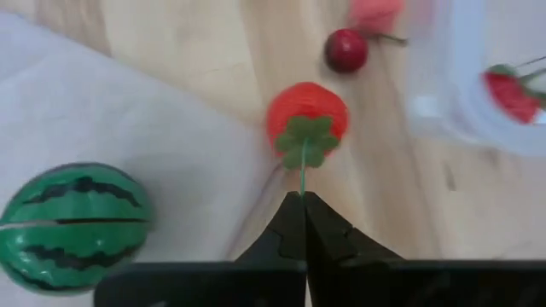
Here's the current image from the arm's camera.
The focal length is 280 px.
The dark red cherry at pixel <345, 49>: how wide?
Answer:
0.9 in
